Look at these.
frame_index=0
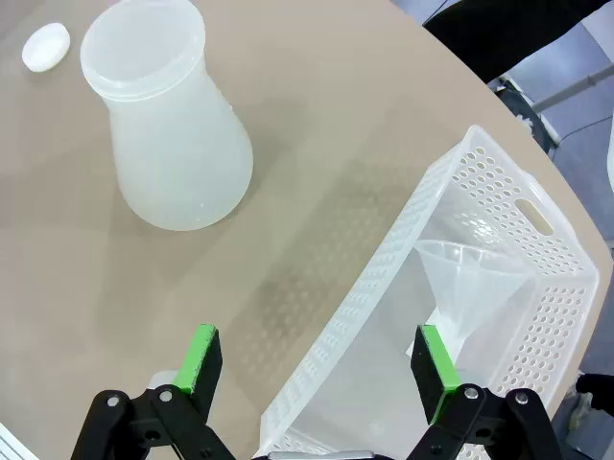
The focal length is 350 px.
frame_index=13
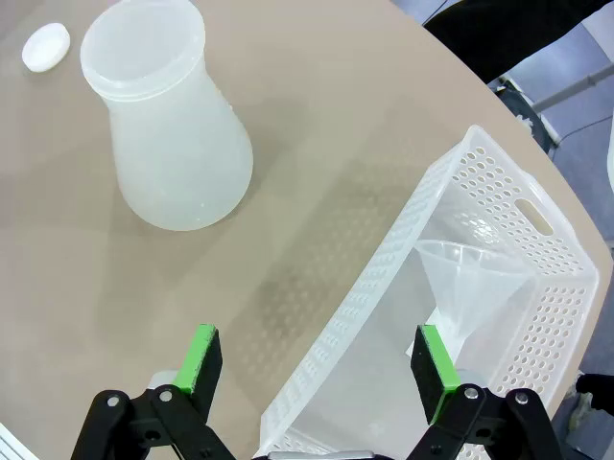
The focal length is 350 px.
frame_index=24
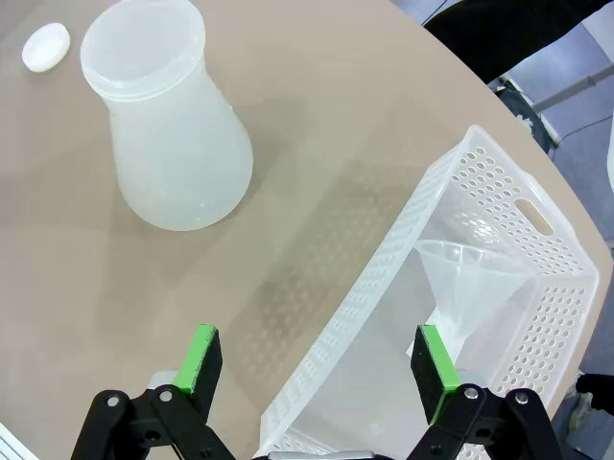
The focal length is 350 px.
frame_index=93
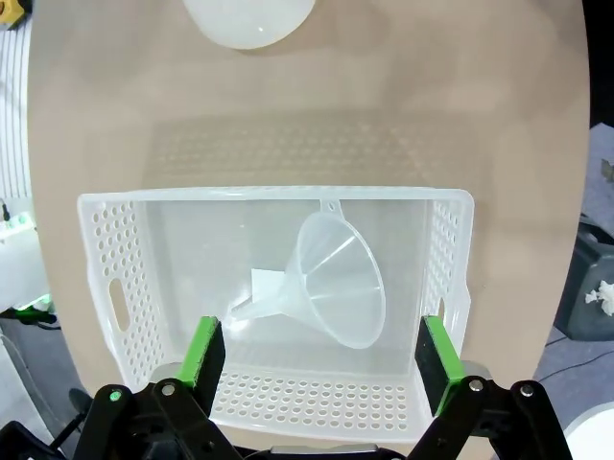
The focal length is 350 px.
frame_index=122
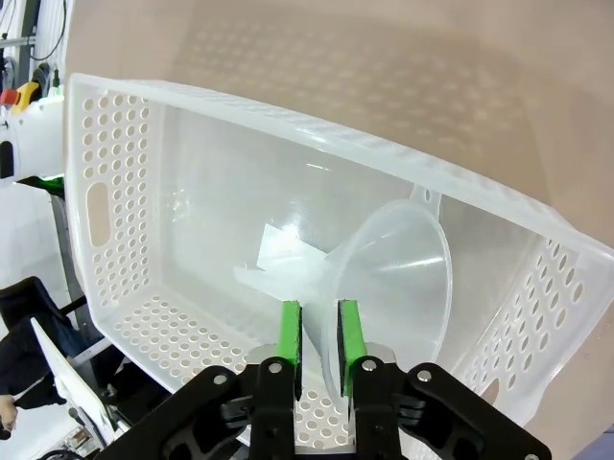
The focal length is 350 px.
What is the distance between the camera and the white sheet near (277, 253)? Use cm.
23.0 centimetres

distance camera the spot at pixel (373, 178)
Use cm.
18.2 centimetres

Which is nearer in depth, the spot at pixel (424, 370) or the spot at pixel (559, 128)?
the spot at pixel (424, 370)

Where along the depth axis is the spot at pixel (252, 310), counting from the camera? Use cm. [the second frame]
25.9 centimetres

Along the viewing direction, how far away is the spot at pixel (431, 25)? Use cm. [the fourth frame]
22.3 centimetres

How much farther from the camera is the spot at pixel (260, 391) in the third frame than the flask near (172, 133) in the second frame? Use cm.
11.7 centimetres

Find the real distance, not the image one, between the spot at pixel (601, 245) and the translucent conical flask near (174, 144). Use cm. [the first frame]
52.4 centimetres

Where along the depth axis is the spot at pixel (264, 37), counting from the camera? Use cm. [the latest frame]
17.9 centimetres

